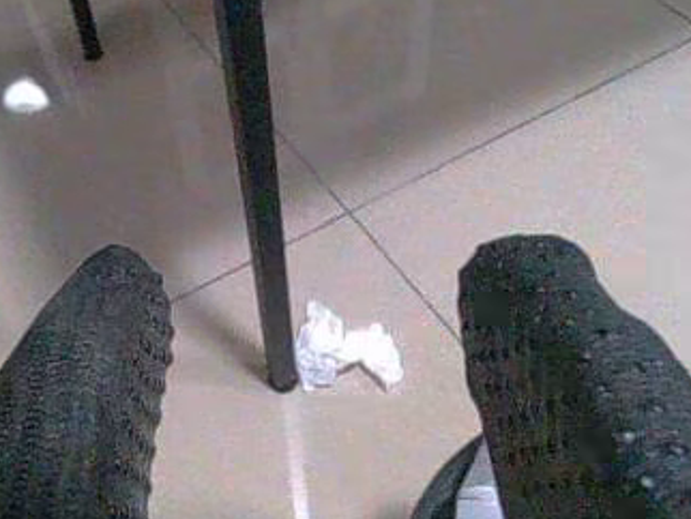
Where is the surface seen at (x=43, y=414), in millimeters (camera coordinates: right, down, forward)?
(-24, 12, 67)

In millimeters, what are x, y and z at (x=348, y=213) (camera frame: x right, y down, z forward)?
(1, -52, 976)

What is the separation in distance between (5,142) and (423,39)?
54.8cm

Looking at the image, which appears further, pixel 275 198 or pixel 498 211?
pixel 498 211

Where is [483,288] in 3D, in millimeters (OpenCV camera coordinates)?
(14, 3, 96)

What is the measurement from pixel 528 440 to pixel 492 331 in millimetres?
14

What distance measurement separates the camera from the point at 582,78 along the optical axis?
107.9 cm

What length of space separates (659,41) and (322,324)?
22.53 inches

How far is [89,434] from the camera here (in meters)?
0.068

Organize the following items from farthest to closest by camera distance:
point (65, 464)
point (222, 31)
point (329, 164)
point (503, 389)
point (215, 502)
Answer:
point (329, 164) > point (215, 502) > point (222, 31) > point (503, 389) > point (65, 464)

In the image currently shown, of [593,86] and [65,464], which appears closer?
[65,464]

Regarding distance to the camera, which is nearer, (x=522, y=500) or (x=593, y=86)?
(x=522, y=500)

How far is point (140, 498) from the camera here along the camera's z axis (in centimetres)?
7.3

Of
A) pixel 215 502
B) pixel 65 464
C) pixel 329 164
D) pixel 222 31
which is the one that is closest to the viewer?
pixel 65 464

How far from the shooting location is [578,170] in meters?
1.002

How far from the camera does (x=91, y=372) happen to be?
0.234ft

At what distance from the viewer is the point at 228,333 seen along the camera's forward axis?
88.5 cm

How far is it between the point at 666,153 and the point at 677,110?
0.068 meters

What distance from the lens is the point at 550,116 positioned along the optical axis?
1046mm

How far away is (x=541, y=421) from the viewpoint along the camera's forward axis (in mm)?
79

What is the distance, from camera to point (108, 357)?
7.4 cm

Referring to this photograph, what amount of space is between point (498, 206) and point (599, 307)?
2.975 feet
